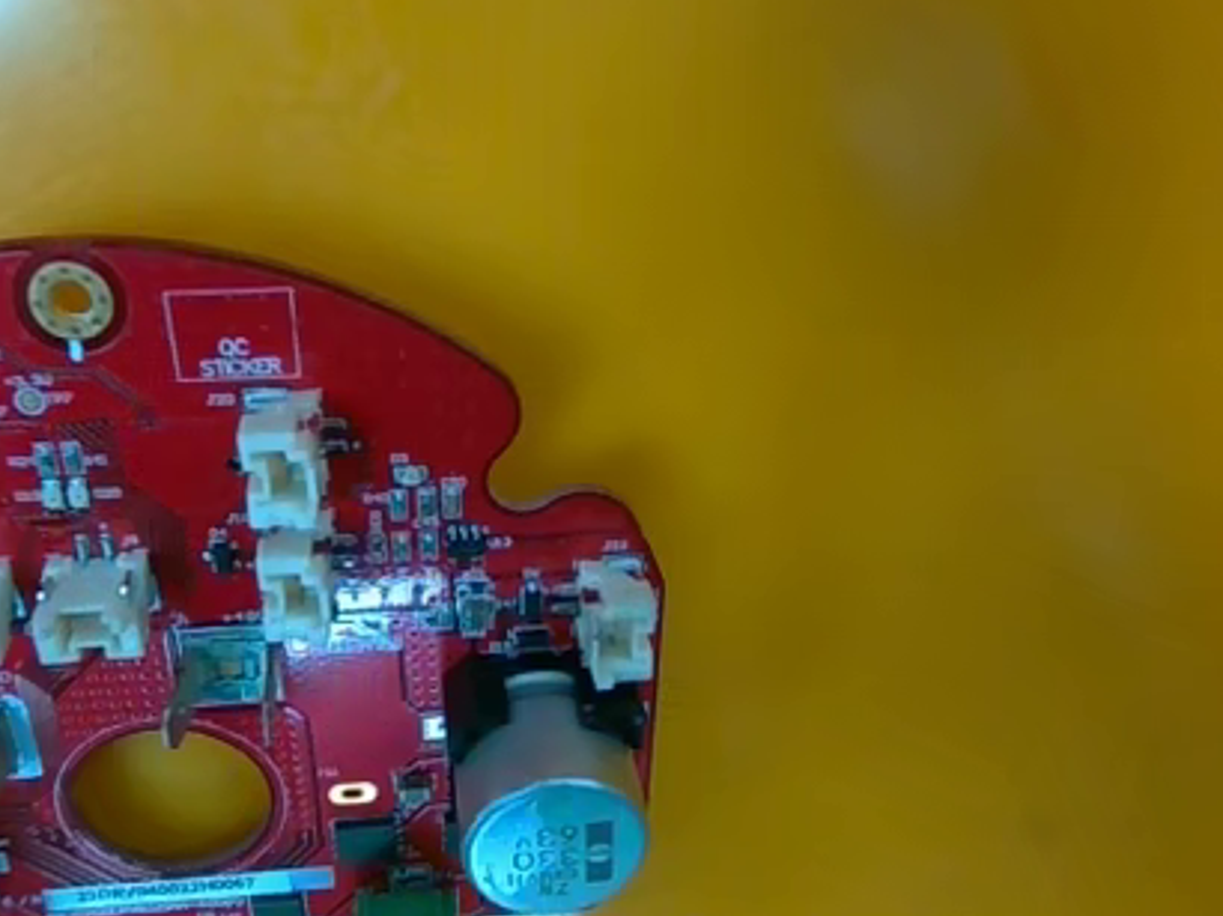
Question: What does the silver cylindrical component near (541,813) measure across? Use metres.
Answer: 0.015 meters

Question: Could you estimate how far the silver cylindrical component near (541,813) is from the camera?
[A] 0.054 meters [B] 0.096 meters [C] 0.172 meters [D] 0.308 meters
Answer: B

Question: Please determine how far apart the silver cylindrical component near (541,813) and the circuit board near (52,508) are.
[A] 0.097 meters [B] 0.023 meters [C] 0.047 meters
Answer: C

